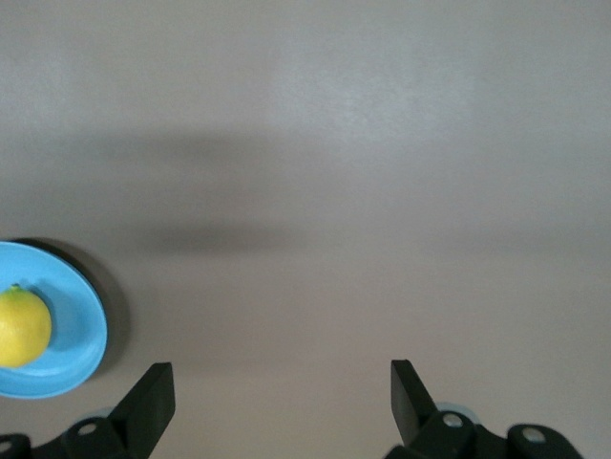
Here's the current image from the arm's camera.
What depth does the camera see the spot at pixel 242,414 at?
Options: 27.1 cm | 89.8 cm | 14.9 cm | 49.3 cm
49.3 cm
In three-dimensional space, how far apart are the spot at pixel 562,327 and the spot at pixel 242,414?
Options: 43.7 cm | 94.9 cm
43.7 cm
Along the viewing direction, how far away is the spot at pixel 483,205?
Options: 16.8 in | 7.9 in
16.8 in
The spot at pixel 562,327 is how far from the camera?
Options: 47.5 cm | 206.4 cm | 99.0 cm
47.5 cm
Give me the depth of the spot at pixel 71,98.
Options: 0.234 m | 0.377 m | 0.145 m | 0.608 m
0.377 m
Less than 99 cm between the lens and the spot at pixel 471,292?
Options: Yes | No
Yes
